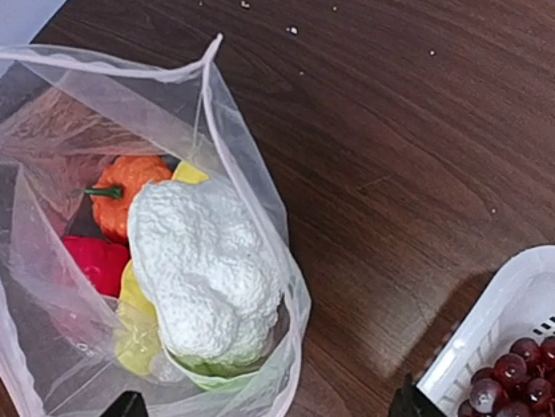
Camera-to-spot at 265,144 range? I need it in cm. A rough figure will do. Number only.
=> 39
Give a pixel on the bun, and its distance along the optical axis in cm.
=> not in view
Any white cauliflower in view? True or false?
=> true
